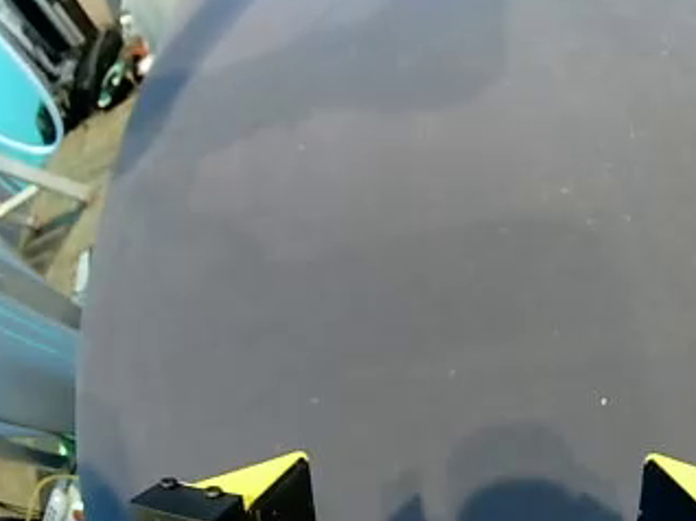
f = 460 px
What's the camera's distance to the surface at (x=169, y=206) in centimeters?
38.8
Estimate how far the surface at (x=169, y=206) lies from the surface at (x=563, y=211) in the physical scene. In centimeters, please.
31.9
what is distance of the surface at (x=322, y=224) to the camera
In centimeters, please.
32.1
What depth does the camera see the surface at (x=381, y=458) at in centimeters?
24.1
